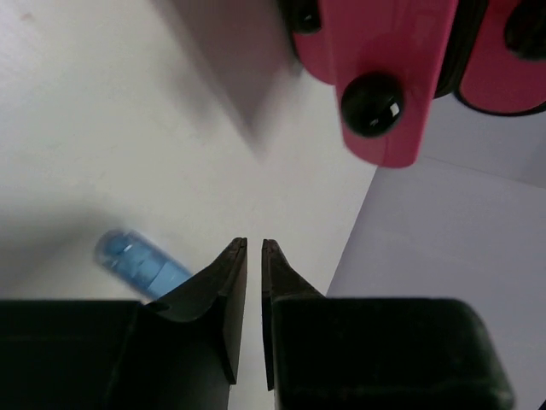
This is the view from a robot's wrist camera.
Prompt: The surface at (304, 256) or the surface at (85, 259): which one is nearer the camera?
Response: the surface at (85, 259)

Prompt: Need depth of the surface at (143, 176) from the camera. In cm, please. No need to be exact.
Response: 17 cm

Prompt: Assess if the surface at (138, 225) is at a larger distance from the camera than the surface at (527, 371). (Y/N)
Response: N

